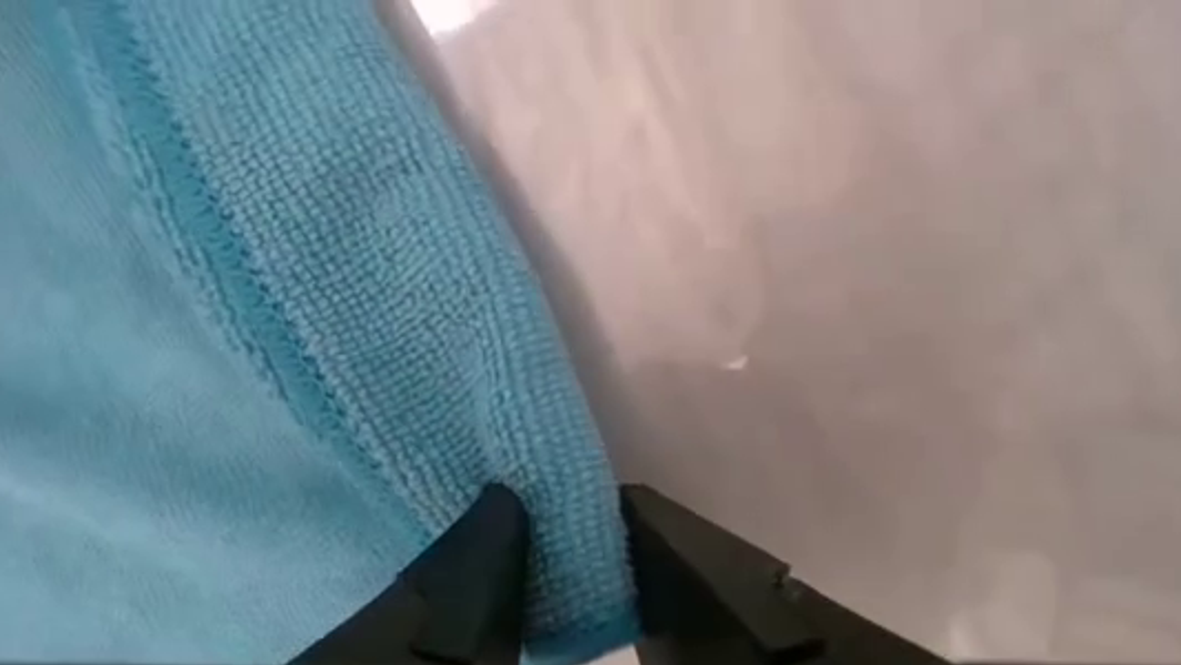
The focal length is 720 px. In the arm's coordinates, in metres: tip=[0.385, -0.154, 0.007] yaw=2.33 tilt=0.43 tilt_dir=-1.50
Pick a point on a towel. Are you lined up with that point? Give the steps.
Towel: at (193, 373)
Spot straight below the gripper: (573, 532)
Error right in the picture ≈ -0.078 m
Error up in the picture ≈ 0.023 m
Picture right, in the arm's axes = (cos(yaw), sin(yaw)) = (cos(2.33), sin(2.33)) = (-0.688, 0.725)
Picture up, in the arm's axes = (-sin(yaw), cos(yaw)) = (-0.725, -0.688)
Move = error right × picture right + error up × picture up = -0.078 × (-0.688, 0.725) + 0.023 × (-0.725, -0.688) = (0.037, -0.072) m
Goal = tip + move = (0.385, -0.154) + (0.037, -0.072) = (0.422, -0.226) m
Distance to move = √(0.037² + (-0.072)²) = 0.081 m
Lined up (within 0.02 m)? 0.081 ≥ 0.02, so no
